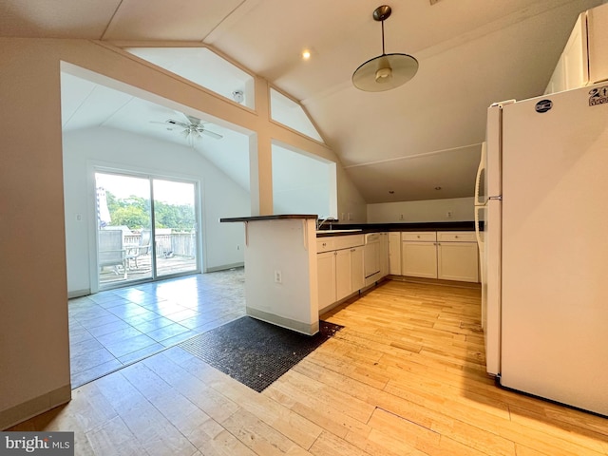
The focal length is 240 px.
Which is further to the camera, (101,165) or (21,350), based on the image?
(101,165)

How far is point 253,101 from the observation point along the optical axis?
274 centimetres

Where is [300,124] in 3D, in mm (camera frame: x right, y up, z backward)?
(-53, 1639, -3775)

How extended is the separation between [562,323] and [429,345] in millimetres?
890

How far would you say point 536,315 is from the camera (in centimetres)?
131

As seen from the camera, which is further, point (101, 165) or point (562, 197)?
point (101, 165)

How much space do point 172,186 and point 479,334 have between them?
5533mm

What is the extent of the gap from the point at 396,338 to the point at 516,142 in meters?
1.67

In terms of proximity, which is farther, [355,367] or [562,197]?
[355,367]

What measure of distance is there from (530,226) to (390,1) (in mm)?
1983

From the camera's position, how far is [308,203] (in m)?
5.24

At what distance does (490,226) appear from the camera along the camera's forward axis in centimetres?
143

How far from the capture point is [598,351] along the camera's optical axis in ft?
3.89

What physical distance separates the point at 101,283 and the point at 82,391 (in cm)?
316

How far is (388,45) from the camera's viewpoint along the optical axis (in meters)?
2.39

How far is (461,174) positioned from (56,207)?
4.70 m

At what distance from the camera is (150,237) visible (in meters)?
4.65

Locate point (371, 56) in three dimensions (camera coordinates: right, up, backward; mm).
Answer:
(723, 1824, -2525)

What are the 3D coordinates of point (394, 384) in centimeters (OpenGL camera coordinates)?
(57, -98, -149)

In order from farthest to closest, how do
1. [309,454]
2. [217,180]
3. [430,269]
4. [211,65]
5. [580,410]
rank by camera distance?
[217,180] → [430,269] → [211,65] → [580,410] → [309,454]

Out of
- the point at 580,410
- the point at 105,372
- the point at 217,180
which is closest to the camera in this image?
the point at 580,410

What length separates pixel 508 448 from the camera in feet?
3.42

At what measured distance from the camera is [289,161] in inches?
180
